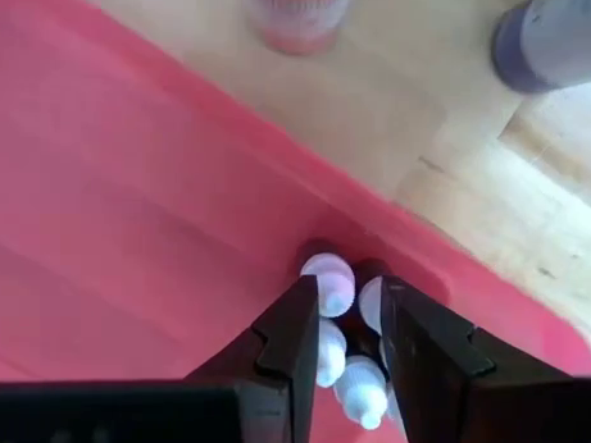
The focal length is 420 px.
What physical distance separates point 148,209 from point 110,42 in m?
0.060

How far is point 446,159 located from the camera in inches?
6.31

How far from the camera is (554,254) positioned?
0.168m

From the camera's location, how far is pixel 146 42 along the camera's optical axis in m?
0.149

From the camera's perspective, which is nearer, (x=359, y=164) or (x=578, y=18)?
(x=578, y=18)

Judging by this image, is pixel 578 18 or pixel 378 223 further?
pixel 378 223

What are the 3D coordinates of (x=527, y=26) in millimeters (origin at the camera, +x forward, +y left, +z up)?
(130, -75, 63)

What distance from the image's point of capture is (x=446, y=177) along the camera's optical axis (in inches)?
6.35

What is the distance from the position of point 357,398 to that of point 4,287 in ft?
0.450

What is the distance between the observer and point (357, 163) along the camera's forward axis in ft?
0.521

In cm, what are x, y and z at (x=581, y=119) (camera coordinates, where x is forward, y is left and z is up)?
(16.0, -11.4, 4.1)

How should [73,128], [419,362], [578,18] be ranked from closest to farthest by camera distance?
[419,362], [578,18], [73,128]

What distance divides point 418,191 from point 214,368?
4.77 inches

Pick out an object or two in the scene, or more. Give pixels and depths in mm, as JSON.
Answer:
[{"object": "caps", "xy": [331, 354], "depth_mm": 126}]

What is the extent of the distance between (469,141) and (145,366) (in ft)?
0.513

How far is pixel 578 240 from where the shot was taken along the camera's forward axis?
6.60 inches

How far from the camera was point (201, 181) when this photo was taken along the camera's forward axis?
0.158 m

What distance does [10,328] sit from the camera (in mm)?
164
